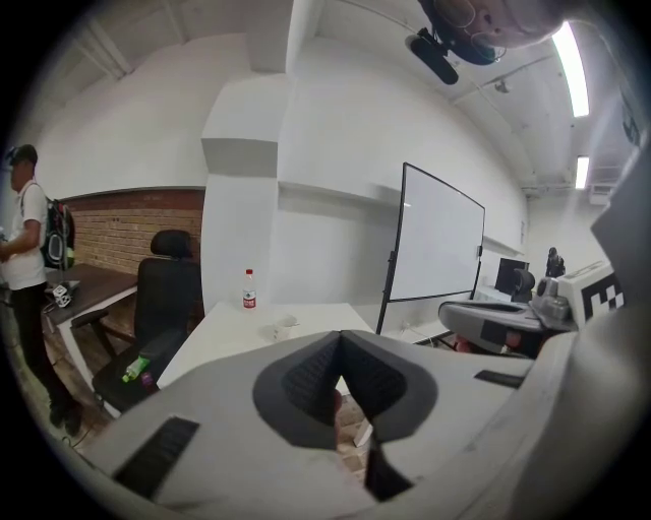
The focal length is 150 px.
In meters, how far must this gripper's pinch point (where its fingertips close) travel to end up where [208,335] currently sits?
0.62

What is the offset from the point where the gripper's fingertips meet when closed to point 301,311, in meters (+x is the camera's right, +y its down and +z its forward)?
(-0.153, 0.228, 0.667)

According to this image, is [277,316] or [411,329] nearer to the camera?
[277,316]

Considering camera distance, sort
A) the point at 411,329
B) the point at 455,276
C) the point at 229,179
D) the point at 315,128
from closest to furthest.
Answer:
the point at 229,179 → the point at 315,128 → the point at 455,276 → the point at 411,329

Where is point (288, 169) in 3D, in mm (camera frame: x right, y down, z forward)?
(-223, -491, 756)

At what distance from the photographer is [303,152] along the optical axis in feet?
2.51

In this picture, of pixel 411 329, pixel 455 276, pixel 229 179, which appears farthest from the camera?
pixel 411 329

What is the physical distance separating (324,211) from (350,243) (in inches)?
11.09

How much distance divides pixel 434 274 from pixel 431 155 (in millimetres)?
994

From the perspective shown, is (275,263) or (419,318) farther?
(419,318)

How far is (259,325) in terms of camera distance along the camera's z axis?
0.59m

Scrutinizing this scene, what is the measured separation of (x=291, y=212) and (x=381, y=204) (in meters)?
0.64

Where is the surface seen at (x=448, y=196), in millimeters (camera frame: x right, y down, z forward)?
(845, -440, 884)

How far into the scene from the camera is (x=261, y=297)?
80.0 cm

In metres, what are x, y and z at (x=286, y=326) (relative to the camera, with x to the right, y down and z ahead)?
(-0.161, 0.258, 0.537)

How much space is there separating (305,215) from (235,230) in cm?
43.8

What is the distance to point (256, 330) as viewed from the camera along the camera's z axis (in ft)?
1.82

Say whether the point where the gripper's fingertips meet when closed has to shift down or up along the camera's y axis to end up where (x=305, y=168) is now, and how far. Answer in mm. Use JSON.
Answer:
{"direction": "up", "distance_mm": 560}

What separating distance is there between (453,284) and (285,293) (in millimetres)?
1300

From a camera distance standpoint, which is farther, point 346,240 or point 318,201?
point 346,240

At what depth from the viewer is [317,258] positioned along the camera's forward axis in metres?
1.03

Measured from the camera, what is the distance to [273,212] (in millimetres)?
756

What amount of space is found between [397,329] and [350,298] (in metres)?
0.61

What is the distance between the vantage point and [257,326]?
0.58 m

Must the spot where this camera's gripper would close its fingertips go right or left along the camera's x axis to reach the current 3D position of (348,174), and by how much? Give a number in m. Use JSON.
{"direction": "right", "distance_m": 0.108}

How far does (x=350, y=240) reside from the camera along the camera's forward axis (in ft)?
3.50

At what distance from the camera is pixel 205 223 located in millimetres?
663
